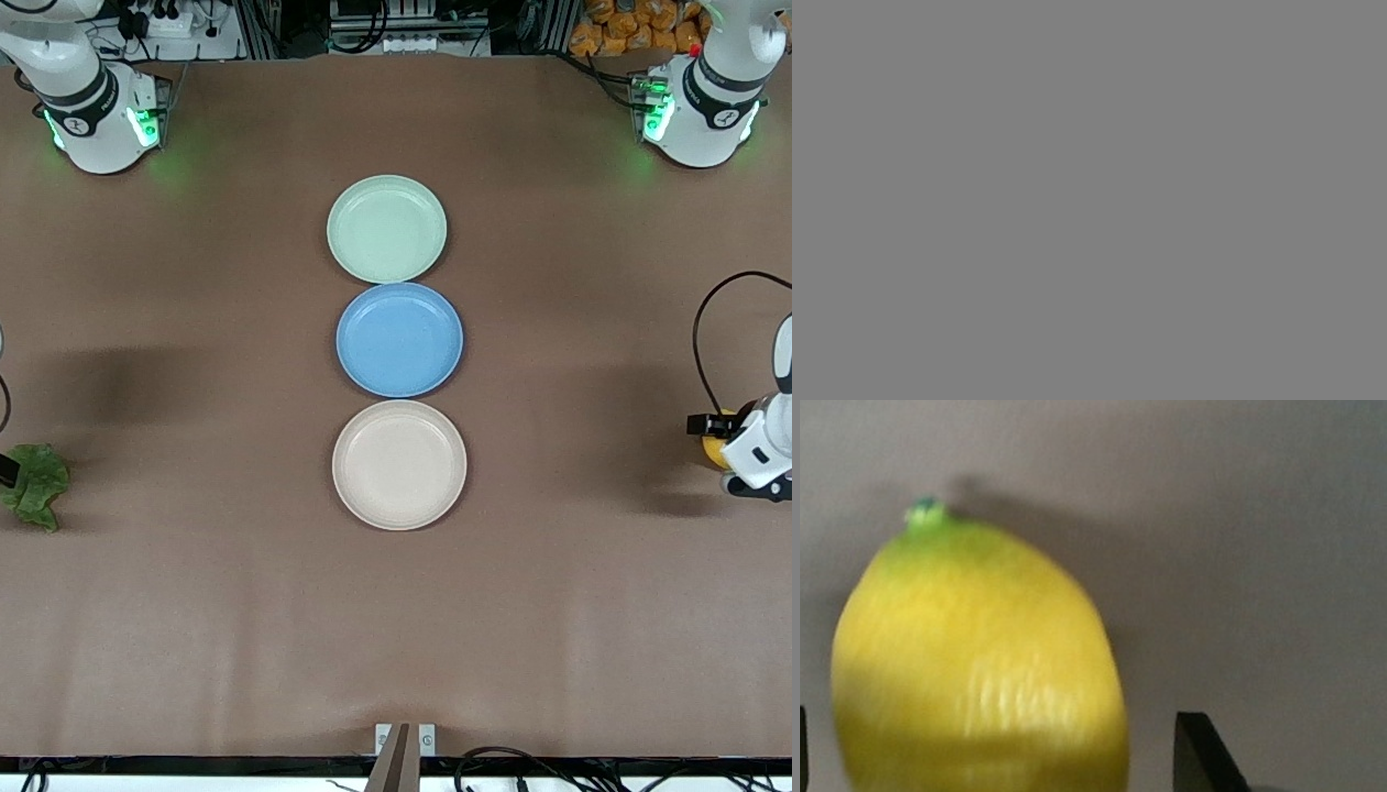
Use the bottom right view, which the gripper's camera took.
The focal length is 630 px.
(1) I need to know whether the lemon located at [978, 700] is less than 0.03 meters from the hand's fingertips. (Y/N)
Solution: N
